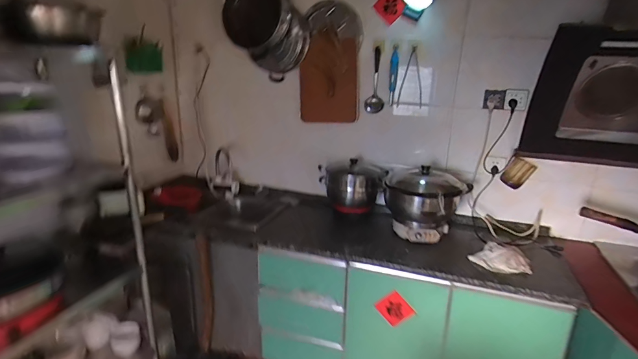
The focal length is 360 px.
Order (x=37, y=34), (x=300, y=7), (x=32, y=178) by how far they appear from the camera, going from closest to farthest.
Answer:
(x=37, y=34), (x=32, y=178), (x=300, y=7)

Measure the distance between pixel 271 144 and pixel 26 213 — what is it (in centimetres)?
114.4

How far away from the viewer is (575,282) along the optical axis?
1.319m

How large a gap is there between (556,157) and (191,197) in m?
1.990

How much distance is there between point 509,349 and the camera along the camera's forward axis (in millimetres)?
1480

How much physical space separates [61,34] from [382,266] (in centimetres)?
141.0

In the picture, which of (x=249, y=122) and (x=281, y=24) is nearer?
(x=281, y=24)

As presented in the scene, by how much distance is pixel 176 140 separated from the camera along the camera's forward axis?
2.239 meters

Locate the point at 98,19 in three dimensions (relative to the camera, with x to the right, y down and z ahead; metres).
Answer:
(-0.783, -0.569, 1.288)

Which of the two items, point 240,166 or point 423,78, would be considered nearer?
point 423,78

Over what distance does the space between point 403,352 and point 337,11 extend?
160.9 centimetres

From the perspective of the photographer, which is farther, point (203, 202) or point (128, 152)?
point (203, 202)

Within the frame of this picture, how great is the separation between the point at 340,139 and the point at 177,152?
105.0 centimetres

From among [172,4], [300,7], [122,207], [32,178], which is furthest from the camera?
[172,4]

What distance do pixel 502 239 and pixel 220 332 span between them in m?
1.452

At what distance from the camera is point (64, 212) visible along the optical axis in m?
1.465

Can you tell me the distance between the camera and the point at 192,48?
2166 millimetres

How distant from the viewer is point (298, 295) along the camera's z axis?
1557 millimetres

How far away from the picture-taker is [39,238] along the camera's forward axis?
4.578 ft

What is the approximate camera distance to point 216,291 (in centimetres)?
182.9

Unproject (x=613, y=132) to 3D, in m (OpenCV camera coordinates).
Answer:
(1.383, -0.221, 1.708)

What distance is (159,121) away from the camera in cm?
208.6

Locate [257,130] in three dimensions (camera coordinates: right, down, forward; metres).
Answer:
(-0.352, -0.281, 2.082)
